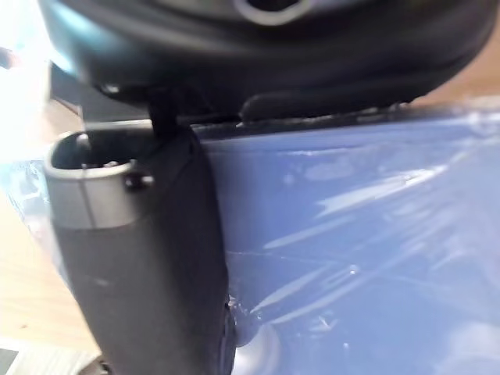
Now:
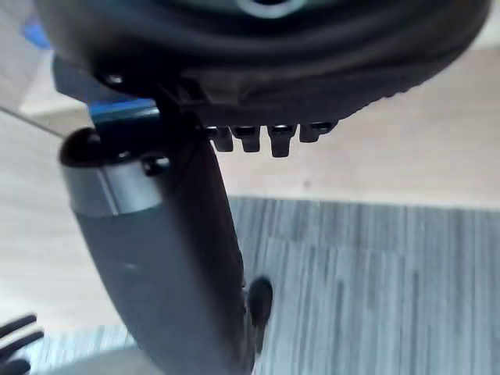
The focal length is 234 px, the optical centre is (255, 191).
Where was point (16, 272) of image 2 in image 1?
hidden
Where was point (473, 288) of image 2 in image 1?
out of view
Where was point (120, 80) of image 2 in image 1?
on the gripper
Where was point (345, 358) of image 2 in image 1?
out of view
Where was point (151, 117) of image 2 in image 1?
on the gripper
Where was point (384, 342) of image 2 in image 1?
out of view
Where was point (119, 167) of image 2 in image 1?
moved
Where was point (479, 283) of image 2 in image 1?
out of view
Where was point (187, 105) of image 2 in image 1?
on the gripper
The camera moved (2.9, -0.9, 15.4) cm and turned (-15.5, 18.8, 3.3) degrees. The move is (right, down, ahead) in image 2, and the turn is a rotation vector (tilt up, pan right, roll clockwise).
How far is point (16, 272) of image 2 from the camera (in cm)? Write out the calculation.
In image 1: hidden, so can't triangulate
Estimated depth ≈ 43.0 cm
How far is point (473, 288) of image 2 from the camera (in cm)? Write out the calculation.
In image 1: out of view, so can't triangulate
Estimated depth ≈ 44.2 cm
